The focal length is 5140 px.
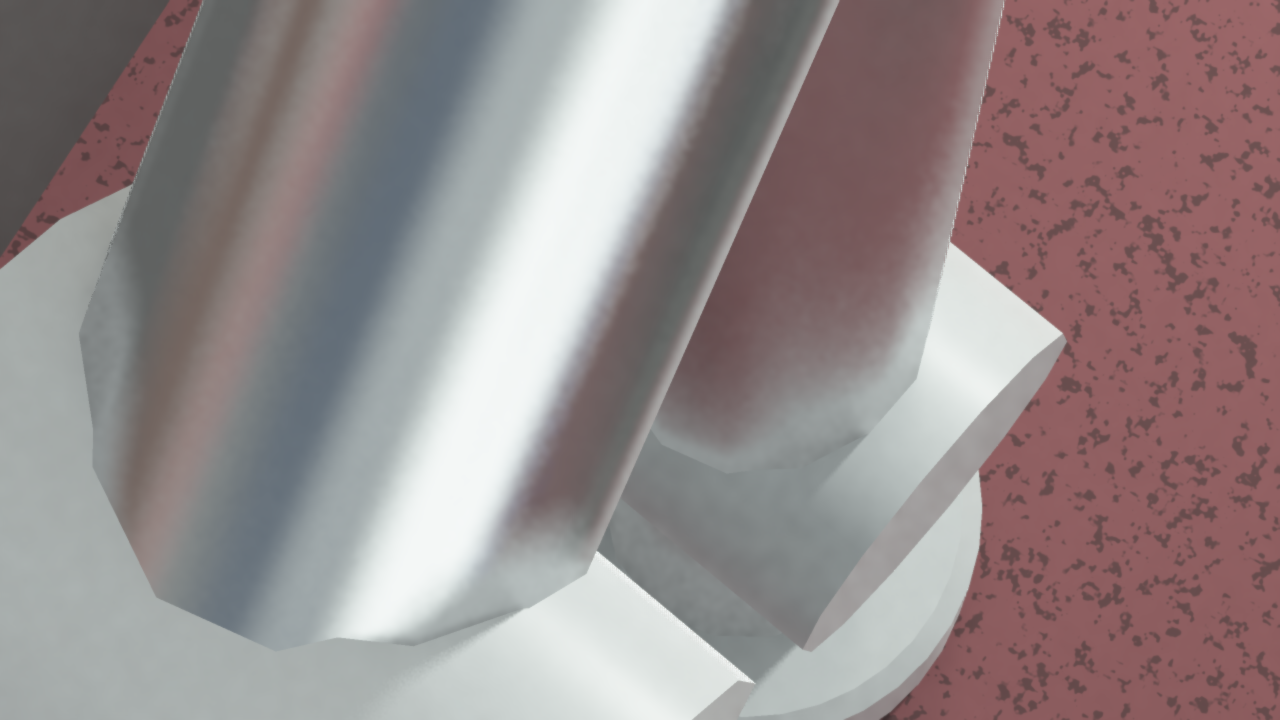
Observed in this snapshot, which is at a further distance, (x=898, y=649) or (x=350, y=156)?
(x=898, y=649)

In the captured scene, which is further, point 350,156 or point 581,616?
point 581,616

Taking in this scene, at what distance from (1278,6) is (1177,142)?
0.119ft

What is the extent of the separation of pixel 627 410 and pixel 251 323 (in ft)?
0.121

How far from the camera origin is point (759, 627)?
0.977m

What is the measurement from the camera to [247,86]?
45.7 centimetres

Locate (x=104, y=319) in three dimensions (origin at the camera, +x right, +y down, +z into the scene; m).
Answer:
(-0.050, -0.004, 0.476)

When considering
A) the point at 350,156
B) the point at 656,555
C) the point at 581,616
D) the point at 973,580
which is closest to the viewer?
the point at 350,156

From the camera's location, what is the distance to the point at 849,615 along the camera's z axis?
893 millimetres

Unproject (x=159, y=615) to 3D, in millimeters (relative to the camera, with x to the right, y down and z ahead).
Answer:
(-44, 23, 470)

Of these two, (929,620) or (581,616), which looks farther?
(929,620)

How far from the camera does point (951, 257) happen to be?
864 mm

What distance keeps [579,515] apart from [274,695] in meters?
0.033

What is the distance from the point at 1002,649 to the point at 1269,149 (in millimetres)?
118

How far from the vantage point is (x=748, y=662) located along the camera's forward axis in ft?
3.230

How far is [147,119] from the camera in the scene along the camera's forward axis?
104.6 centimetres

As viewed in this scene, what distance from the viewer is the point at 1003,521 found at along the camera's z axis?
102.8 cm

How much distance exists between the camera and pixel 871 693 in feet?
3.234

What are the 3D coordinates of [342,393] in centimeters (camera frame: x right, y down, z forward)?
(-2.7, 0.3, 45.9)

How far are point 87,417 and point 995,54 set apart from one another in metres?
0.593

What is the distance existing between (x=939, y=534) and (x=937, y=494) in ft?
0.380

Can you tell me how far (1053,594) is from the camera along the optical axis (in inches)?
40.32

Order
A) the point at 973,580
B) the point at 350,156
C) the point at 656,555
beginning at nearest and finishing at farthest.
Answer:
the point at 350,156 → the point at 656,555 → the point at 973,580
